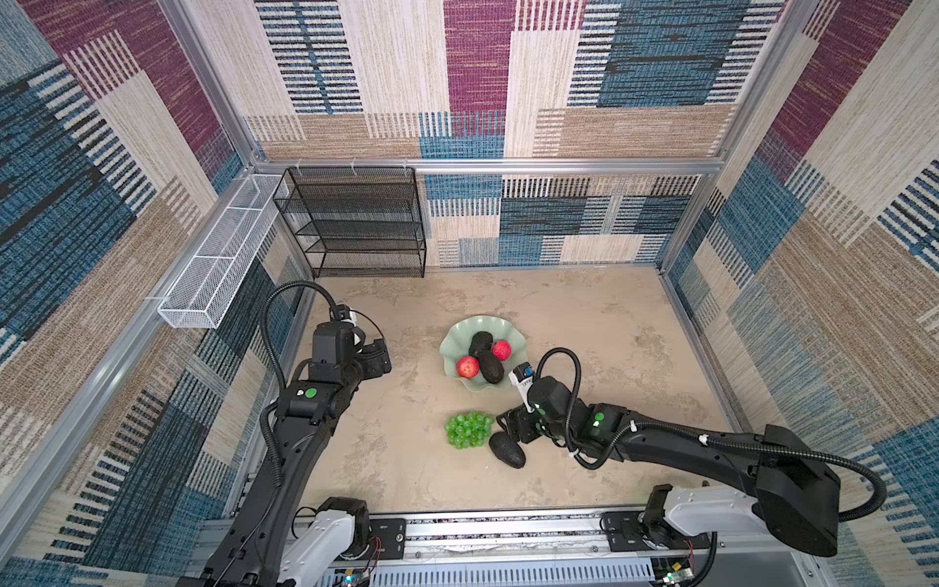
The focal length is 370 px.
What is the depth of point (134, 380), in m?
0.624
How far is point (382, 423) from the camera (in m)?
0.909
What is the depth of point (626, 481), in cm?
82.0
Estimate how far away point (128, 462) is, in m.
0.611
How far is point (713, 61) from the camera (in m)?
0.804
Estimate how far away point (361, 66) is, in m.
0.792
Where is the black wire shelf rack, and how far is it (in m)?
(366, 220), 1.123 m
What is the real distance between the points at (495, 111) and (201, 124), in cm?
64.2
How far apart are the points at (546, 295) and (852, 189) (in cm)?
70.3
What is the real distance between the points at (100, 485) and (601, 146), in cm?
119.0
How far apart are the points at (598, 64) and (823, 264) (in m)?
0.598
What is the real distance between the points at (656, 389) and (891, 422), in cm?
41.4
